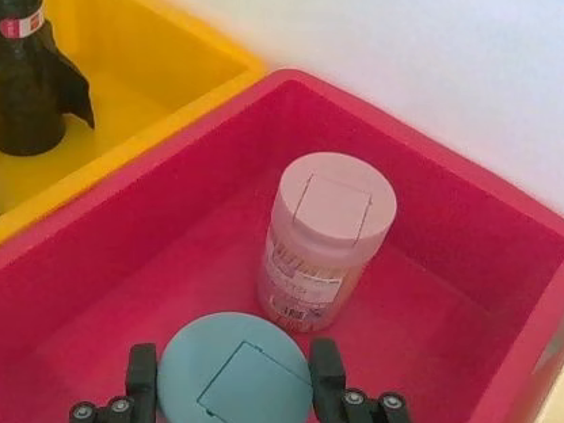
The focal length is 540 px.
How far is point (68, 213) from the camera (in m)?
0.22
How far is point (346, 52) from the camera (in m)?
0.28
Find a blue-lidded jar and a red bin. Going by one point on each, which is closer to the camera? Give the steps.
Blue-lidded jar: pixel (235, 396), depth ≈ 15.2 cm
Red bin: pixel (182, 244), depth ≈ 29.4 cm
Compare the depths: 15.2 < 29.4
Answer: blue-lidded jar
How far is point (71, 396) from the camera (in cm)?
24.0
